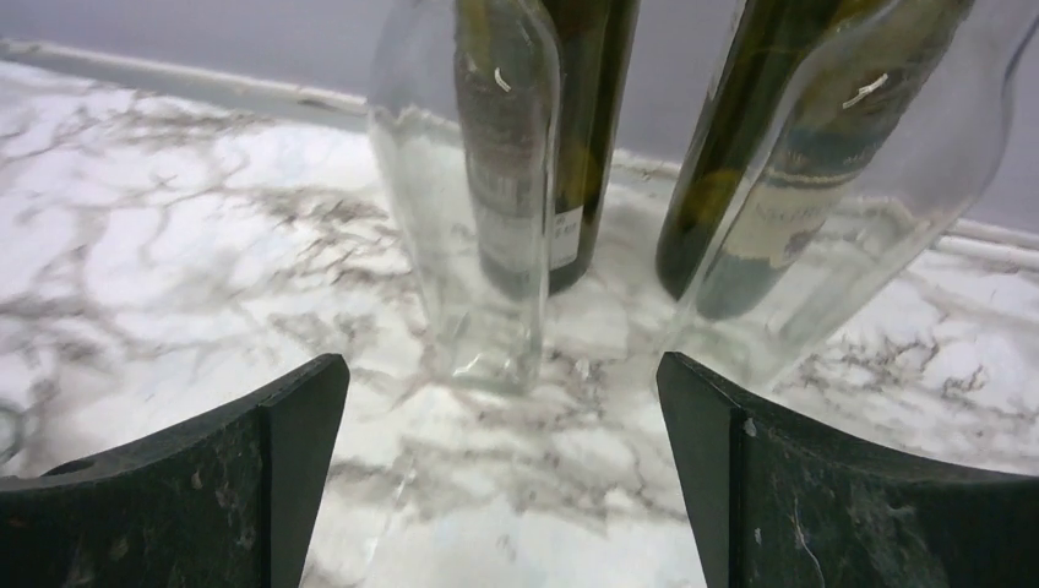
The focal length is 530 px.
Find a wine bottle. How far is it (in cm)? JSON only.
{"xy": [857, 97], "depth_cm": 17.4}
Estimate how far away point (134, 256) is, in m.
0.35
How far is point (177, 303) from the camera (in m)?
0.33
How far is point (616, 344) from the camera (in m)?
0.31
